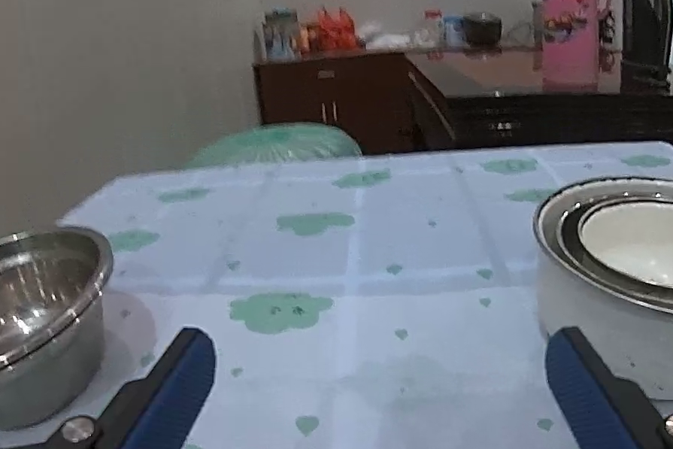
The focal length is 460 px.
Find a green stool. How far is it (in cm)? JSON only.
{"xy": [301, 140], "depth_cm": 125.2}
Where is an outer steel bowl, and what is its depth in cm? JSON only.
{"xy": [4, 333], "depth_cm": 24.8}
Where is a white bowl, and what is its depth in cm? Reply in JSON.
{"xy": [656, 241], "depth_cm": 25.2}
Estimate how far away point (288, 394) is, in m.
0.221
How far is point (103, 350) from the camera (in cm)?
24.7
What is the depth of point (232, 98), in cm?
207.8
